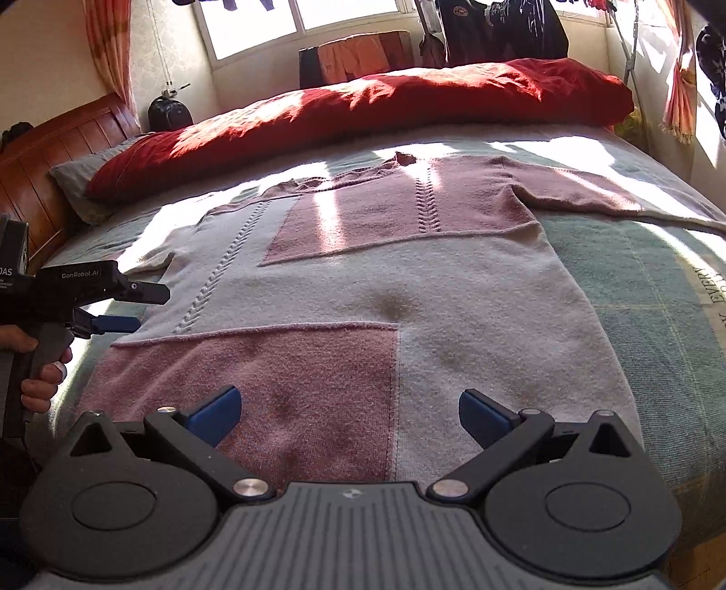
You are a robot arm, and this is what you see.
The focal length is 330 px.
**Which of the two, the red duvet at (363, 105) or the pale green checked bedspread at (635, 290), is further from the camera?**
That would be the red duvet.

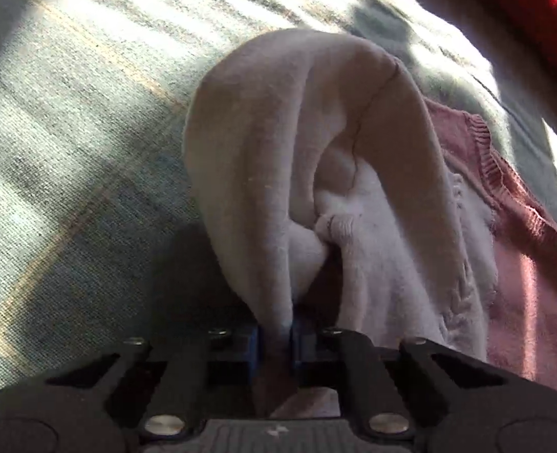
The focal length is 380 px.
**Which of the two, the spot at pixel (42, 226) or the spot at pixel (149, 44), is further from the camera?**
That would be the spot at pixel (149, 44).

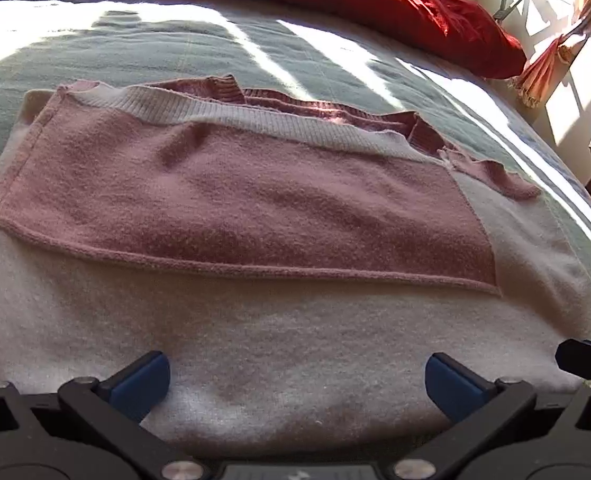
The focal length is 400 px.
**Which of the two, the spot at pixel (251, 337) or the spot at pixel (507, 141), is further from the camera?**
That would be the spot at pixel (507, 141).

